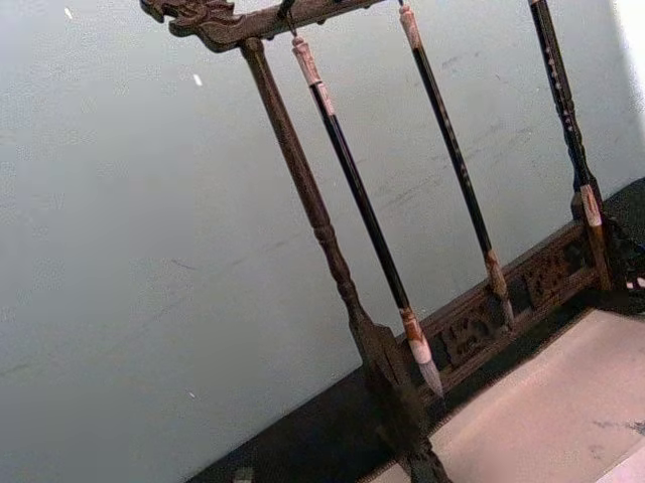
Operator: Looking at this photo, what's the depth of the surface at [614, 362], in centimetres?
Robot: 33.5
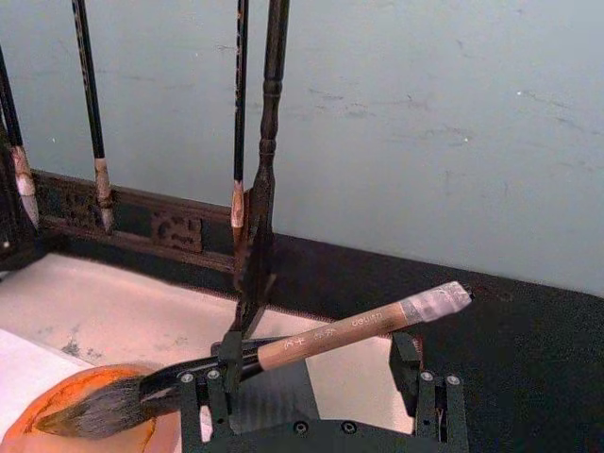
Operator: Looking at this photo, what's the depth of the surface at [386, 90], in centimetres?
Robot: 39.3
